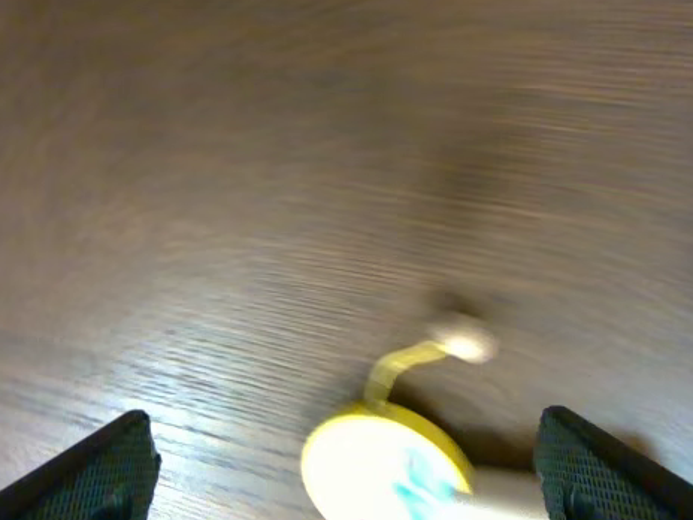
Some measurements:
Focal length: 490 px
Question: Quick one: the spot at [223, 490] or the spot at [580, 310], which is farther out from the camera?
1. the spot at [223, 490]
2. the spot at [580, 310]
Answer: 1

Question: At what distance from the camera does the spot at [185, 148] appear?
1. 217 millimetres
2. 319 millimetres
3. 148 millimetres
4. 101 millimetres
Answer: 3

Question: Tell me how far it is between the spot at [220, 244] and the spot at [580, 310].
1. 53 millimetres
2. 208 millimetres
3. 27 millimetres
4. 105 millimetres
Answer: 4

Question: what is distance between the spot at [30, 224] and the spot at [185, 148]
1. 36 millimetres
2. 73 millimetres
Answer: 2

Question: Compute the norm of the vector from the spot at [274, 250] to the spot at [223, 490].
1. 48 millimetres
2. 96 millimetres
3. 192 millimetres
Answer: 2

Question: Tell me the distance from the viewpoint to the spot at [30, 224].
1. 83 millimetres
2. 19 millimetres
3. 174 millimetres
4. 39 millimetres
Answer: 3

Question: How far is the spot at [274, 250] from me, looking through this camera?
1. 105 millimetres
2. 147 millimetres
3. 75 millimetres
4. 206 millimetres
Answer: 2

